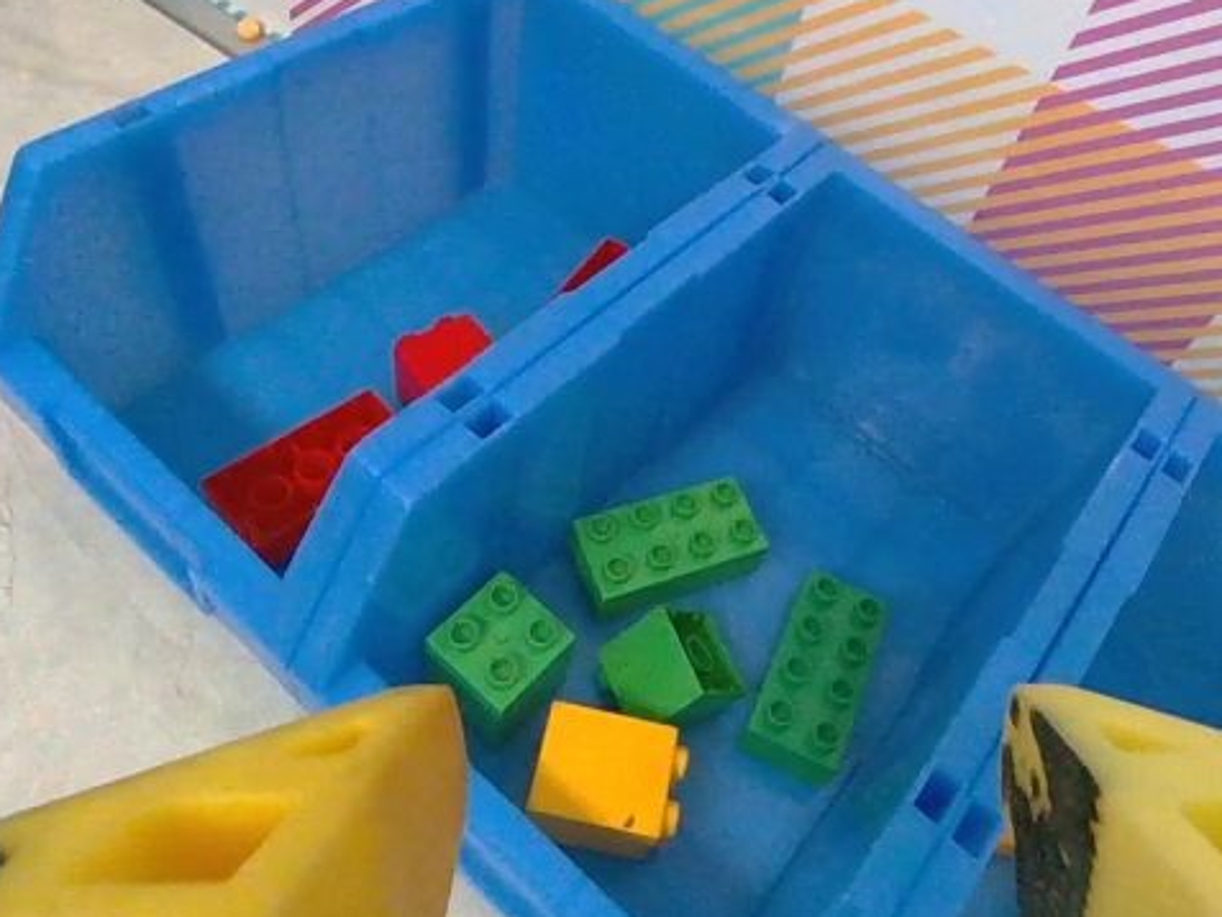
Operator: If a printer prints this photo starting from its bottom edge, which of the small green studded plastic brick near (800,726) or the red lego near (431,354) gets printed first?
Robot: The small green studded plastic brick
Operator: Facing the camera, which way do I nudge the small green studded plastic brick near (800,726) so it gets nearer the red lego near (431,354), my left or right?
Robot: Right
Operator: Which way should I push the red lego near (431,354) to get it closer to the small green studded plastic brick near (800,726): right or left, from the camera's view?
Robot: Right
